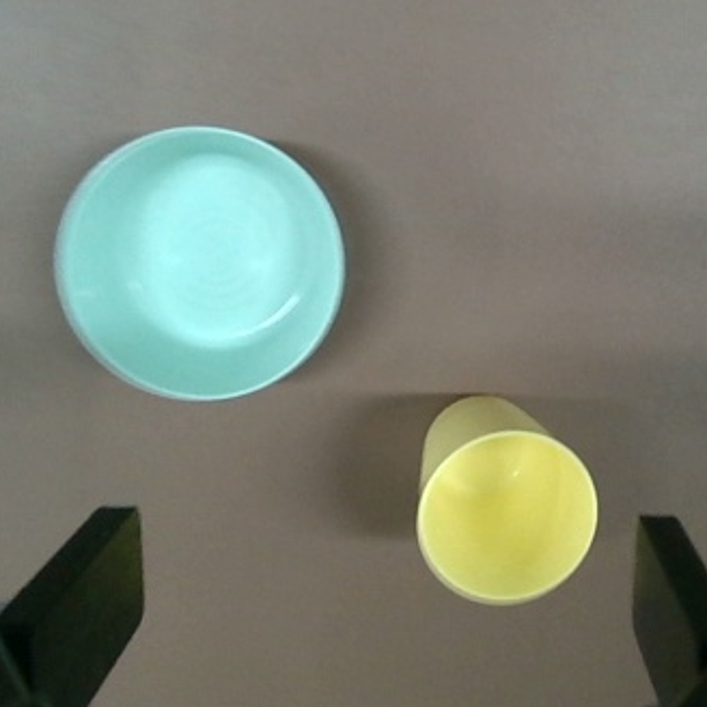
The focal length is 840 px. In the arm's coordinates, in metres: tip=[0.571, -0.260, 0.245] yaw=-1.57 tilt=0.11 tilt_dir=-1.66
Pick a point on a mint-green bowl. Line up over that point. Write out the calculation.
Mint-green bowl: pixel (199, 261)
Going straight down, the gripper lands at: (364, 321)
Offset right in the image ≈ -0.078 m
Offset up in the image ≈ 0.032 m
Image right, in the arm's axes = (cos(yaw), sin(yaw)) = (cos(-1.57), sin(-1.57)) = (0.001, -1.000)
Image up, in the arm's axes = (-sin(yaw), cos(yaw)) = (1.000, 0.001)
Move = offset right × image right + offset up × image up = -0.078 × (0.001, -1.000) + 0.032 × (1.000, 0.001) = (0.032, 0.078) m
New position = tip + move = (0.571, -0.260) + (0.032, 0.078) = (0.603, -0.182) m
Distance to move = √(0.032² + 0.078²) = 0.084 m
Lined up before the move (within 0.02 m)? 0.084 ≥ 0.02, so no
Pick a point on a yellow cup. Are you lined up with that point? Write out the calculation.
Yellow cup: pixel (505, 505)
Going straight down, the gripper lands at: (364, 321)
Offset right in the image ≈ 0.068 m
Offset up in the image ≈ -0.093 m
Image right, in the arm's axes = (cos(yaw), sin(yaw)) = (cos(-1.57), sin(-1.57)) = (0.001, -1.000)
Image up, in the arm's axes = (-sin(yaw), cos(yaw)) = (1.000, 0.001)
Move = offset right × image right + offset up × image up = 0.068 × (0.001, -1.000) + (-0.093) × (1.000, 0.001) = (-0.093, -0.068) m
New position = tip + move = (0.571, -0.260) + (-0.093, -0.068) = (0.478, -0.328) m
Distance to move = √((-0.093)² + (-0.068)²) = 0.115 m
Lined up (within 0.02 m)? 0.115 ≥ 0.02, so no
